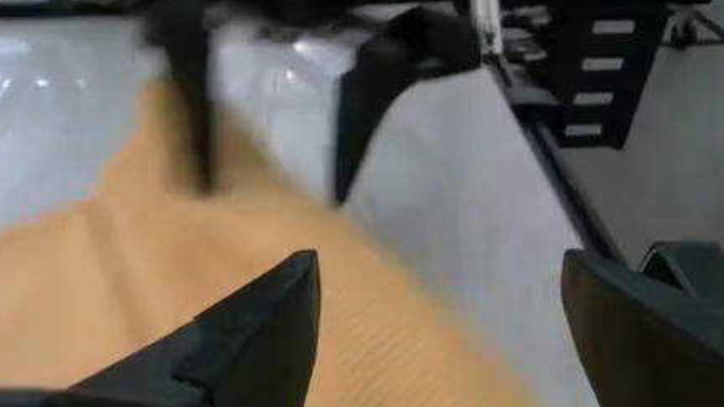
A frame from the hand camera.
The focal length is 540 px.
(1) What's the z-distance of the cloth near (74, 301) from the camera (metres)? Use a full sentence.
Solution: The camera sees the cloth near (74, 301) at a depth of 0.266 metres.
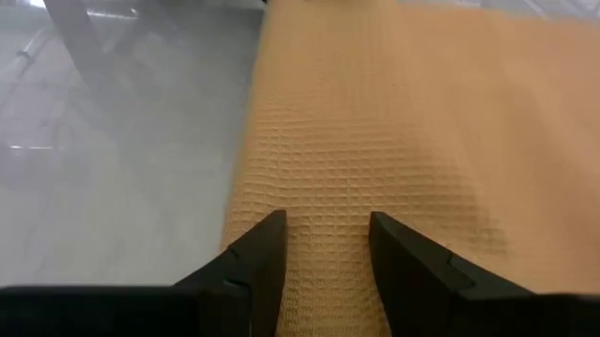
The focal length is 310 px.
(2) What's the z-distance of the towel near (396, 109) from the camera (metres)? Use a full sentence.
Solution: The camera sees the towel near (396, 109) at a depth of 0.151 metres.
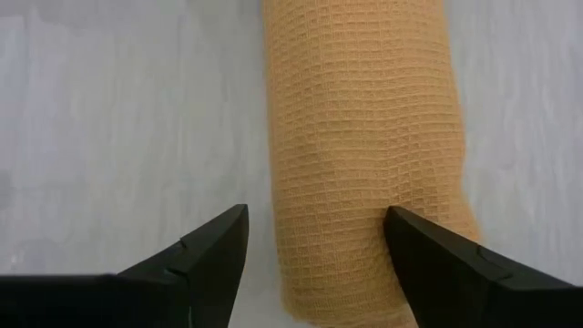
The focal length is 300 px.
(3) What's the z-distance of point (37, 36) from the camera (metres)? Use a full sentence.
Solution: The camera sees point (37, 36) at a depth of 0.165 metres.
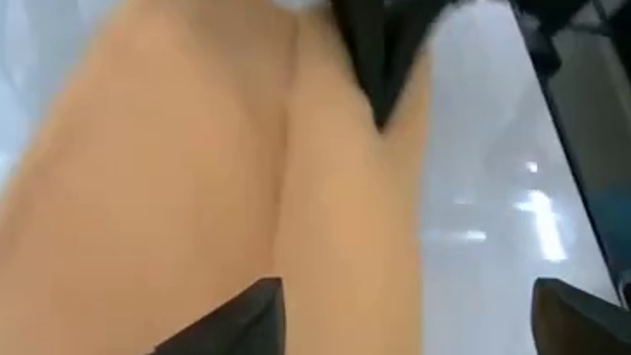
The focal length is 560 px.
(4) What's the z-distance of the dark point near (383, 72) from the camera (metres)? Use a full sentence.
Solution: The camera sees the dark point near (383, 72) at a depth of 0.287 metres.
